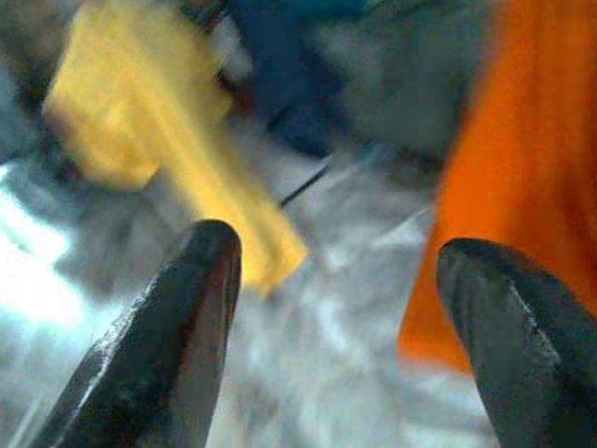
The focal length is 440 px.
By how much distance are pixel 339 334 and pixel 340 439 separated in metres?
0.206

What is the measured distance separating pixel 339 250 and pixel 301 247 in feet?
0.783

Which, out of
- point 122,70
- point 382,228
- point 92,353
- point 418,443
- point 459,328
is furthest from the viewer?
point 382,228

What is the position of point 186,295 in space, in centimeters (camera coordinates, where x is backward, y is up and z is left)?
(-6.7, -1.1, 1.7)

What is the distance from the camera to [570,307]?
62 millimetres

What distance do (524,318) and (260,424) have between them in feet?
2.856

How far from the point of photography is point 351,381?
2.756 feet

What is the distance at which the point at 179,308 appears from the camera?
0.212 ft

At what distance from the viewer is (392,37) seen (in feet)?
3.211

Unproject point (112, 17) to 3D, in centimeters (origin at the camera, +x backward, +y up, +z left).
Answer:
(-55.7, 26.0, 23.5)

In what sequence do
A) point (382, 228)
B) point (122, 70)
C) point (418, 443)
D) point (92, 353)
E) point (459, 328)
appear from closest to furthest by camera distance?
point (92, 353)
point (459, 328)
point (122, 70)
point (418, 443)
point (382, 228)

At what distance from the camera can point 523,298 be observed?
0.066 meters

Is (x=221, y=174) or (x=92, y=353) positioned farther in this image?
(x=221, y=174)

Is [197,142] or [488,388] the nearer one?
[488,388]

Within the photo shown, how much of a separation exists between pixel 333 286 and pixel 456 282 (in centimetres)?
92.1

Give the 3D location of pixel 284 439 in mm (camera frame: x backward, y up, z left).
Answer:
(-811, -406, 27)

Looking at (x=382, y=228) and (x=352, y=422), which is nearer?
(x=352, y=422)

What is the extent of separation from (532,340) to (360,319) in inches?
34.82

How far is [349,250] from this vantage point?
3.471ft

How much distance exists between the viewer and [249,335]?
0.983 meters

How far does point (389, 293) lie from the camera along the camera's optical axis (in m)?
0.939

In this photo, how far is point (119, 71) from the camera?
1.844ft

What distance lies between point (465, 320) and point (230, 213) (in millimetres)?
647
